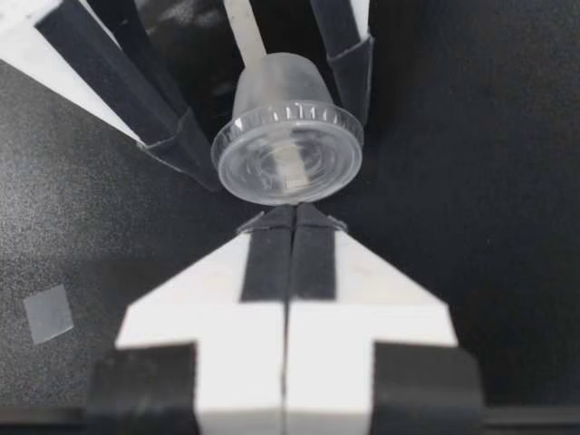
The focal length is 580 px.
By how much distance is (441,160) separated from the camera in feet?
0.619

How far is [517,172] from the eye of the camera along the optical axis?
182mm

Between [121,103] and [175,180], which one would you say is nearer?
[121,103]

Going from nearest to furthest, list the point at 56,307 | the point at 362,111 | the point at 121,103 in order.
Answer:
the point at 121,103, the point at 362,111, the point at 56,307

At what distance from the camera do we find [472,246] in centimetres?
18.3

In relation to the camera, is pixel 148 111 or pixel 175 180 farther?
pixel 175 180

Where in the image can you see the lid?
[285, 167]

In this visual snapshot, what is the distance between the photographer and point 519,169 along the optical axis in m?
0.182

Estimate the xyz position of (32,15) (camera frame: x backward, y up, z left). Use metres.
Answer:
(-0.122, 0.044, 0.054)

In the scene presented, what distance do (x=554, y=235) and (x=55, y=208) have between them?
0.179m

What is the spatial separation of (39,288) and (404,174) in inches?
5.68

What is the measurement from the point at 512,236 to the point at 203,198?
0.105 metres

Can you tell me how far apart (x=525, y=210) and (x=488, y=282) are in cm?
2.5

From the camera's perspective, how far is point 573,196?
0.177m

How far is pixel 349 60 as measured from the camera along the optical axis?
0.514 feet

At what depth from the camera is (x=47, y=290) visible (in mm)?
222

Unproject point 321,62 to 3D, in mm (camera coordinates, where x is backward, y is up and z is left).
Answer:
(-202, 57, -12)

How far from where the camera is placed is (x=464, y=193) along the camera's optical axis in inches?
7.31
